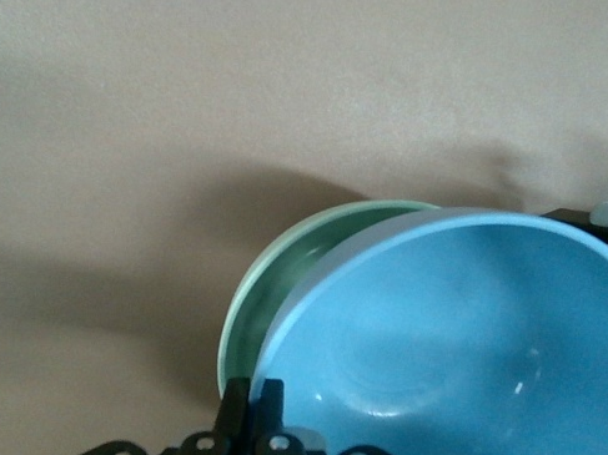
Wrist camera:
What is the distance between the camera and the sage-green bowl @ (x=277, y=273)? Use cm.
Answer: 21 cm
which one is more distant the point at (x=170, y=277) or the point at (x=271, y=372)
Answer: the point at (x=170, y=277)
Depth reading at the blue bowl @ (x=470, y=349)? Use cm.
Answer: 20 cm
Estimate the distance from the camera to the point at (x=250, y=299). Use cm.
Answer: 21 cm
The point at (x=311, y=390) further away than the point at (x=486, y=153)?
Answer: no
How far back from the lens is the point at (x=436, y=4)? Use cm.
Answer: 23 cm
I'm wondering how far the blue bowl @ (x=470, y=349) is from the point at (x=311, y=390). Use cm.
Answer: 7 cm
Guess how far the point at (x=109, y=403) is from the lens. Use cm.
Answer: 23 cm
